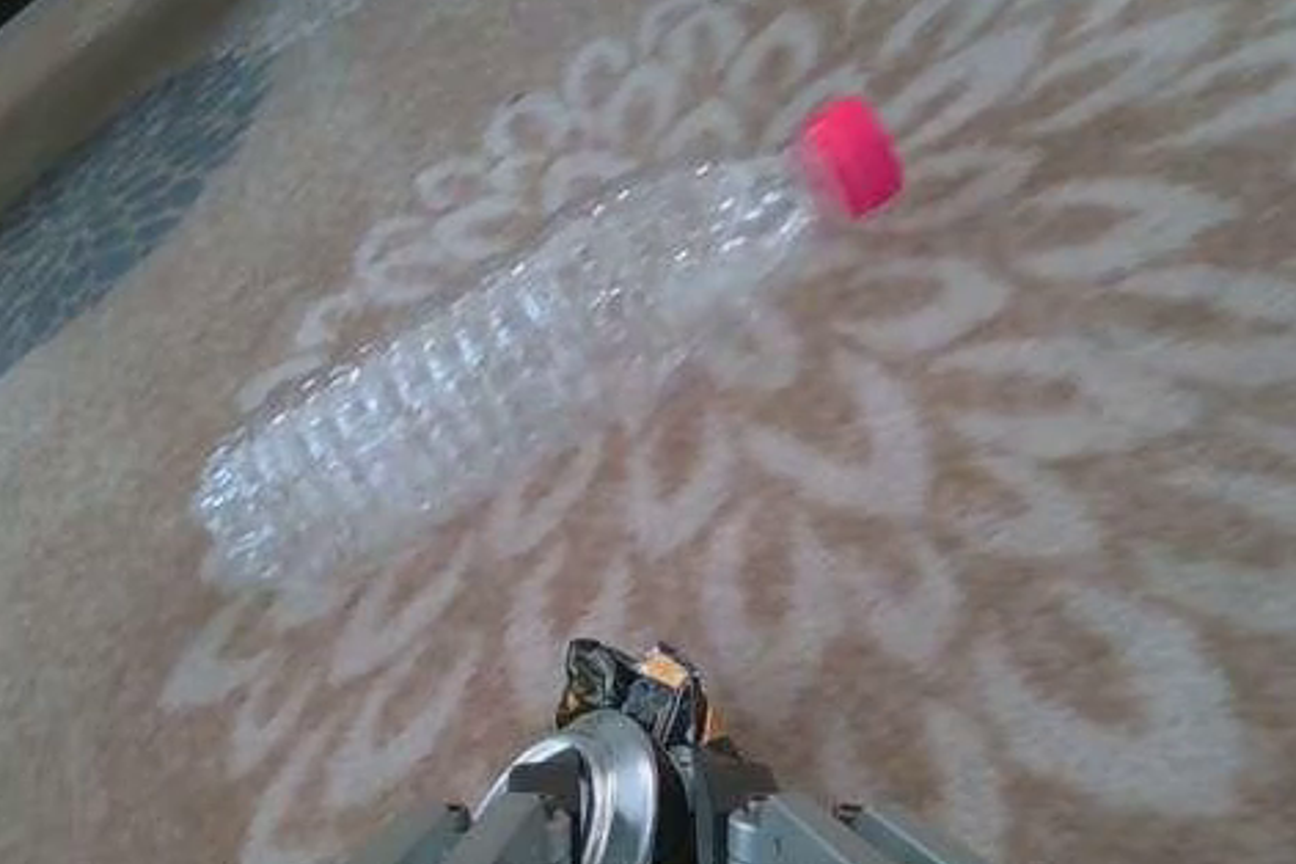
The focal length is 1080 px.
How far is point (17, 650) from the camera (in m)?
0.460
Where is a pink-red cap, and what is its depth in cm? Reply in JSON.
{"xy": [848, 155], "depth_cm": 29.6}
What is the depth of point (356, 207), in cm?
54.8
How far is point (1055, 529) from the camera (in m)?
0.243
